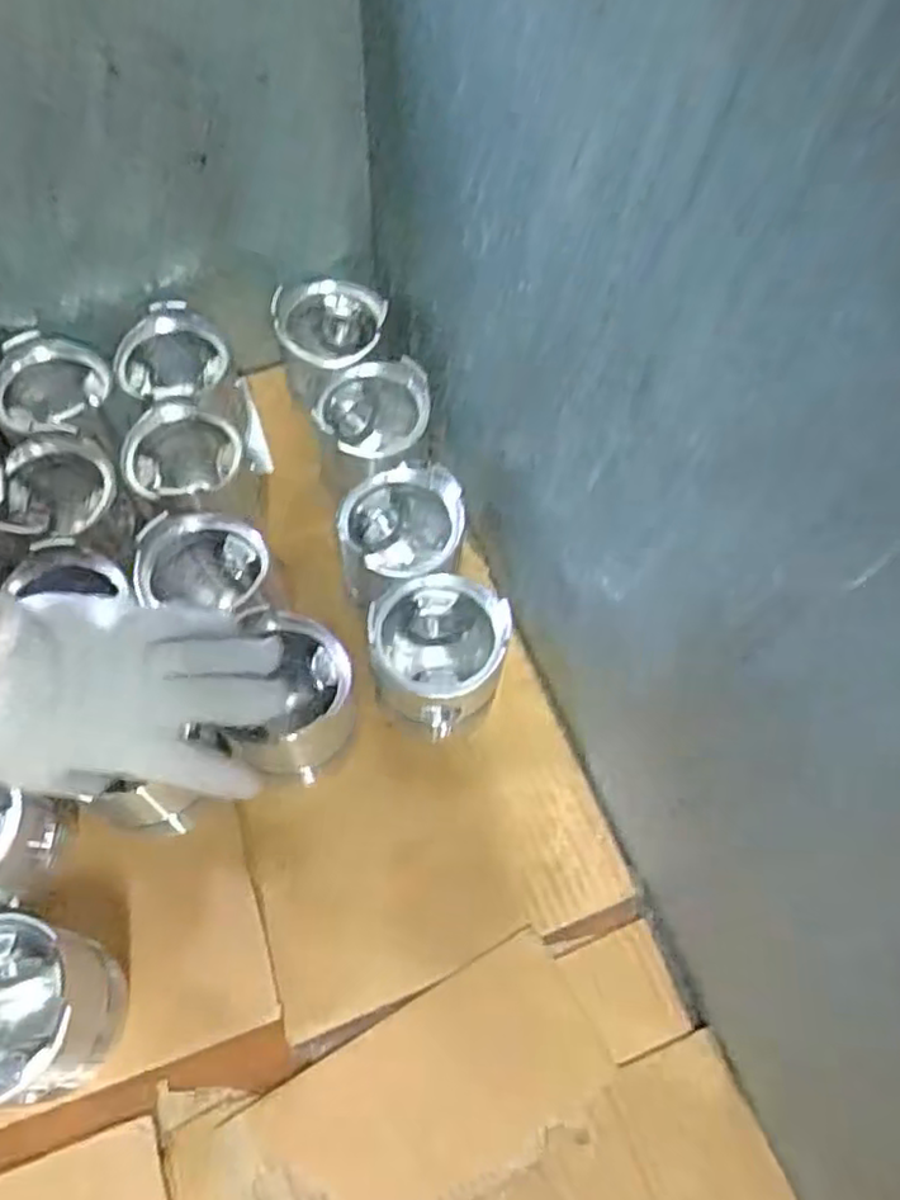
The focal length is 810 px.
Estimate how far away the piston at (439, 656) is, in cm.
52.0
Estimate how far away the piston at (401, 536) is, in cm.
55.4
